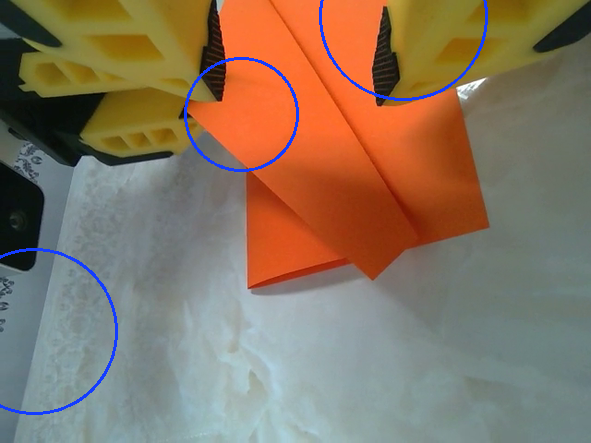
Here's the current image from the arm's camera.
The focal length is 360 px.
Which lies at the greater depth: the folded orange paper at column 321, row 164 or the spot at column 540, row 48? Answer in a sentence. Of the pair the folded orange paper at column 321, row 164 and the spot at column 540, row 48, the one farther out is the folded orange paper at column 321, row 164.
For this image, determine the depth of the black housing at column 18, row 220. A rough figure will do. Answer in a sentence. The black housing at column 18, row 220 is at a depth of 6 in.
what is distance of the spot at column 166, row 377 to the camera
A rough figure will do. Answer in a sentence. Looking through the camera, the spot at column 166, row 377 is about 8 in away.
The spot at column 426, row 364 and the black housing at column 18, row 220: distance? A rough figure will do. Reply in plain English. Straight-line distance, the spot at column 426, row 364 to the black housing at column 18, row 220: 7 in.
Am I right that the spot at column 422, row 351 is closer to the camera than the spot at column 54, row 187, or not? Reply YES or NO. YES
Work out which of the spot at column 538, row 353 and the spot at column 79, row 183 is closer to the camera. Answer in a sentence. Checking the spot at column 538, row 353 against the spot at column 79, row 183, the one with less depth is the spot at column 538, row 353.
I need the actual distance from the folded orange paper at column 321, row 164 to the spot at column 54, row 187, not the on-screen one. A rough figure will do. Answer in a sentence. The Euclidean distance from the folded orange paper at column 321, row 164 to the spot at column 54, row 187 measures 26 in.
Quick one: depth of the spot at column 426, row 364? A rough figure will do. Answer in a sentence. From the viewpoint of this photo, the spot at column 426, row 364 is 4 in away.
